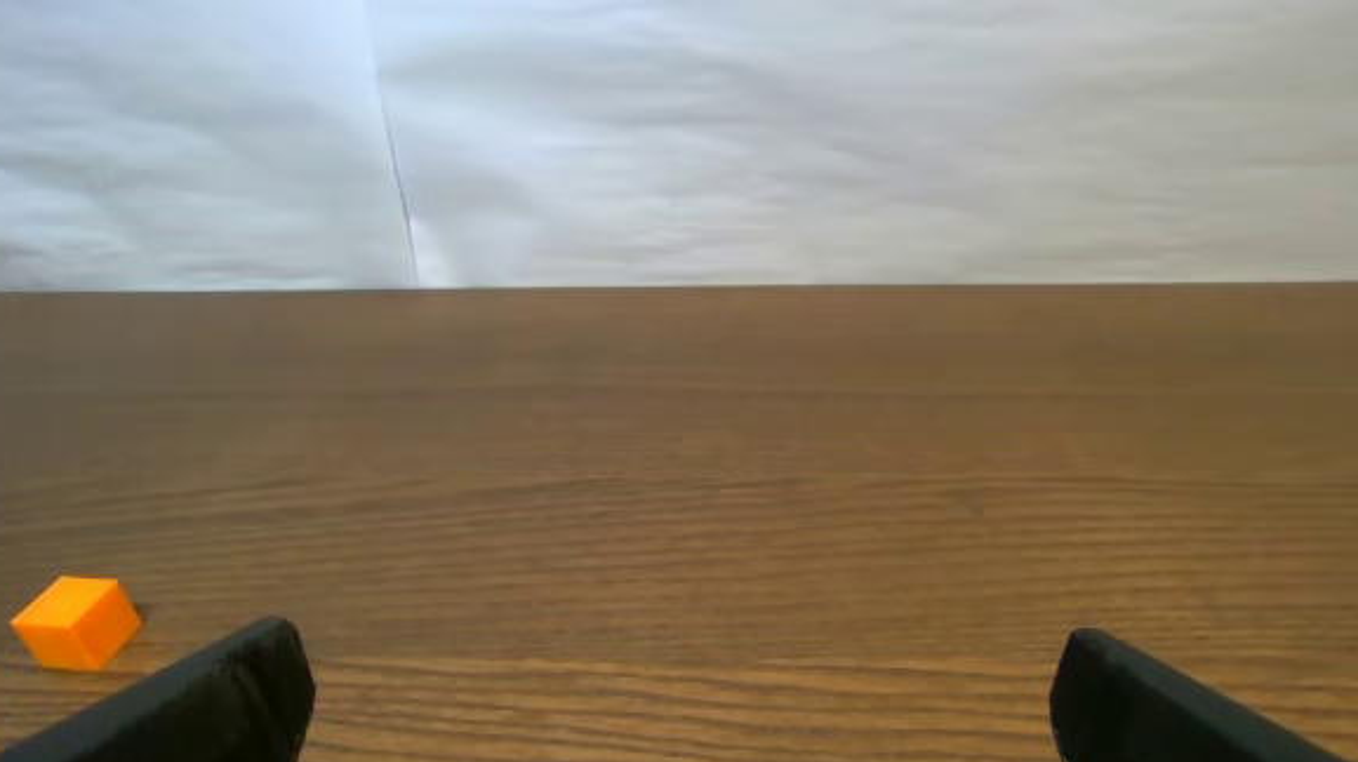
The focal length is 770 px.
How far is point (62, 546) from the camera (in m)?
0.382
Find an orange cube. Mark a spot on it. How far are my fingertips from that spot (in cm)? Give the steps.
Where the fingertips would meet: at (681, 668), depth ≈ 9.9 cm
Orange cube: at (74, 622), depth ≈ 30.5 cm
Forward = object depth − fingertip depth = 30.5 − 9.9 = 20.6 cm
Right of the fingertips ≈ -24.2 cm
Down from the fingertips ≈ 4.5 cm
Total distance = √(forward² + right² + down²) = √(20.6² + (-24.2)² + 4.5²) = 32.1 cm
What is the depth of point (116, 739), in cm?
7.0
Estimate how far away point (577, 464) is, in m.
0.435
